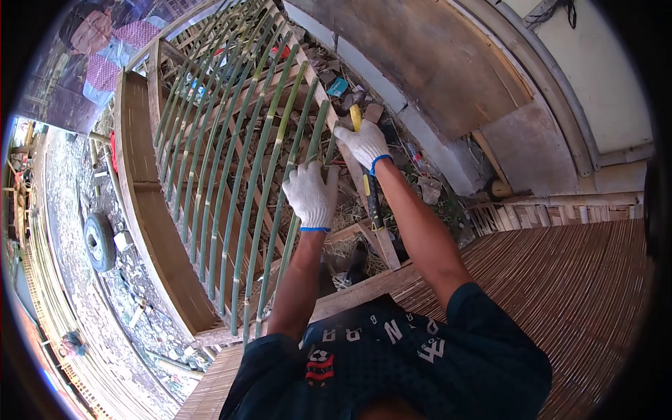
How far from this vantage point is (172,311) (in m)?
0.51

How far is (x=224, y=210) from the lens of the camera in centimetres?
141.4

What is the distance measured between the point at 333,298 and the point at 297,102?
3.901ft

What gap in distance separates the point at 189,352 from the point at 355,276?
166.4 centimetres

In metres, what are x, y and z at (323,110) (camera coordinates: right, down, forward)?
(-0.022, -0.226, 0.472)

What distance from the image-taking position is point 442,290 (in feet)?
0.95

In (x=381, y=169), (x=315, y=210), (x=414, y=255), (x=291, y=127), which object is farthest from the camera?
(x=291, y=127)

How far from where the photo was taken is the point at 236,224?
52.03 inches

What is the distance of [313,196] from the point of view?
0.43m

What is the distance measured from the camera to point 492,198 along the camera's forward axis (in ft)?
3.06

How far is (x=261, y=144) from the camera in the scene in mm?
474

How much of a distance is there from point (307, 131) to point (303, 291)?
3.585 feet

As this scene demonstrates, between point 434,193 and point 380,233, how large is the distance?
2.825 feet

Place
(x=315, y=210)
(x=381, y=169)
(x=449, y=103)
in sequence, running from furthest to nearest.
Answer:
1. (x=449, y=103)
2. (x=315, y=210)
3. (x=381, y=169)

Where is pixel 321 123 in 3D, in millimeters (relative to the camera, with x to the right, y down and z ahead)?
(-28, -192, 472)

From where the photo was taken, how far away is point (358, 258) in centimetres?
122.5

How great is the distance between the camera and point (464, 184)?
1026 millimetres

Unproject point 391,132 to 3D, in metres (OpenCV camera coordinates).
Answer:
(0.365, -0.459, 1.249)

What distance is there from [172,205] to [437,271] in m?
0.66

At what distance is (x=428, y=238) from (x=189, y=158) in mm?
597

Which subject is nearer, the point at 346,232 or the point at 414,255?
the point at 414,255

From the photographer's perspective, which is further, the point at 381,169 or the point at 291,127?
the point at 291,127

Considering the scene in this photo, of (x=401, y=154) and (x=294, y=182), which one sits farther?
(x=401, y=154)
